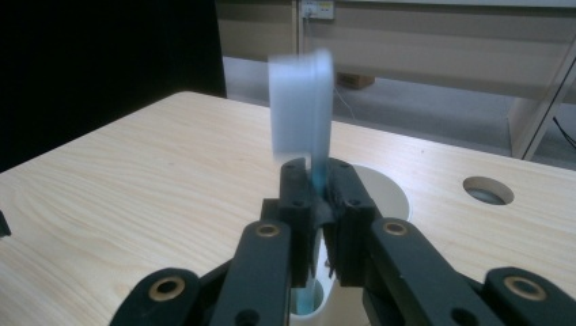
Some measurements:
| depth to the white mug near 381,186 | 20 centimeters |
| distance camera to the spot at 419,23 | 134 centimeters |
| the spot at 196,265 distance from lens | 26 centimeters |
